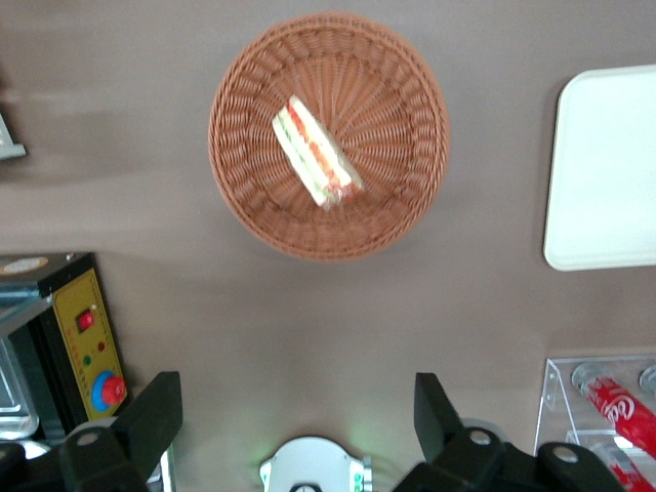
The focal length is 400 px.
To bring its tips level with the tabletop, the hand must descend 41.7 cm.
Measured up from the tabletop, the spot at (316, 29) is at 5.0 cm.
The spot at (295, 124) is 5.6 cm above the tabletop.
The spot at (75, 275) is 5.3 cm above the tabletop.
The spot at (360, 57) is 1.5 cm above the tabletop.
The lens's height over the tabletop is 55.3 cm.
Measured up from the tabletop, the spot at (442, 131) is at 5.9 cm.
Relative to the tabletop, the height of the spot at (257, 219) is 4.2 cm.
